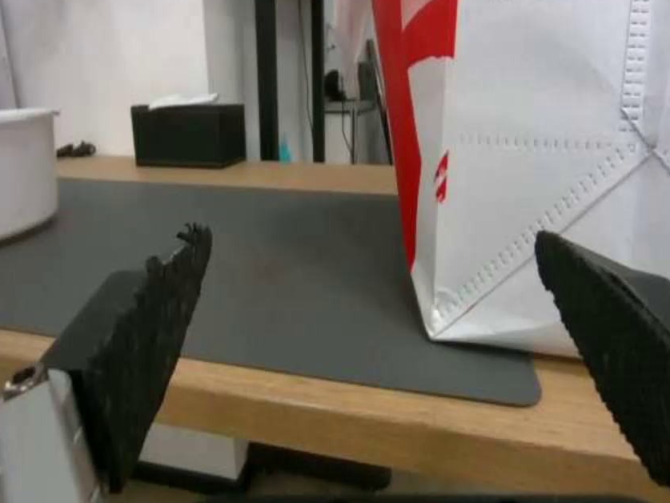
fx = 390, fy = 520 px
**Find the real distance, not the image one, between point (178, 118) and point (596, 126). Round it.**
roughly 75 cm

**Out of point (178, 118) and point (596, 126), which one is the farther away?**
point (178, 118)

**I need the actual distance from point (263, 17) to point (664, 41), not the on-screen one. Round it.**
roughly 89 cm

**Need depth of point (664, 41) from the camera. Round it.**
roughly 19 cm

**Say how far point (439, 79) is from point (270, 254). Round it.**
roughly 23 cm

